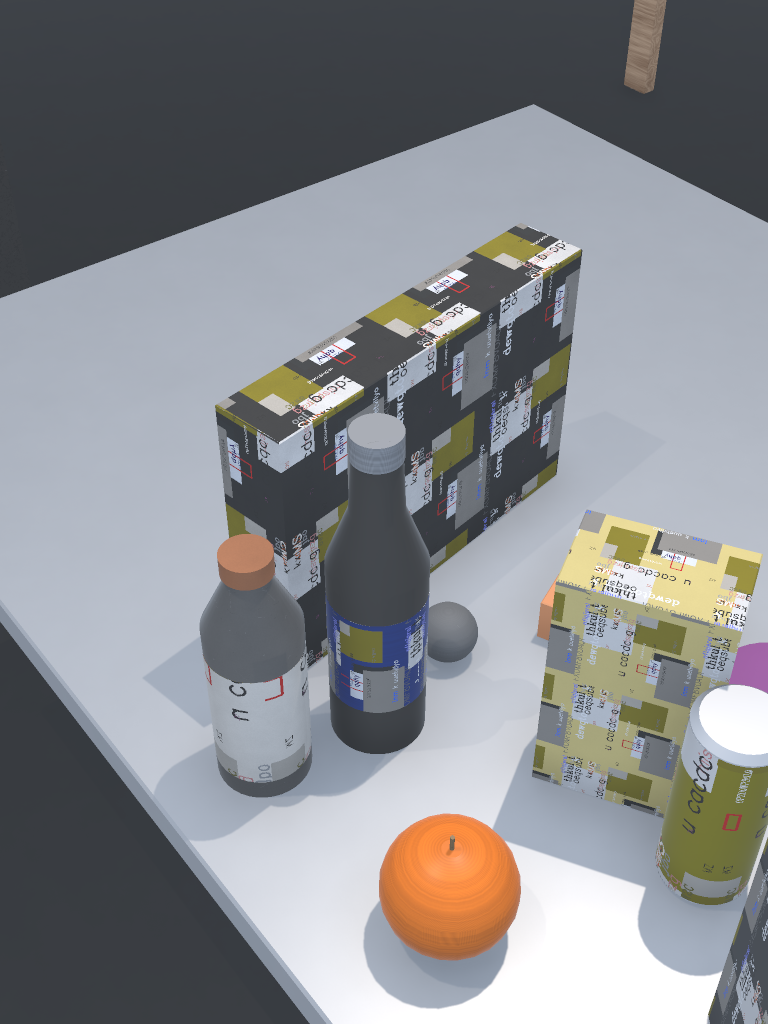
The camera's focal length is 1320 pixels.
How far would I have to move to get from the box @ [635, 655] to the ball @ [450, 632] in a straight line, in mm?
169 millimeters.
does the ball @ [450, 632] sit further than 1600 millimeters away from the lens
No.
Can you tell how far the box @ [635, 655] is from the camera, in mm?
702 millimeters.
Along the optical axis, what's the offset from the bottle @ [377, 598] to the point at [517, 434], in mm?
211 millimeters.
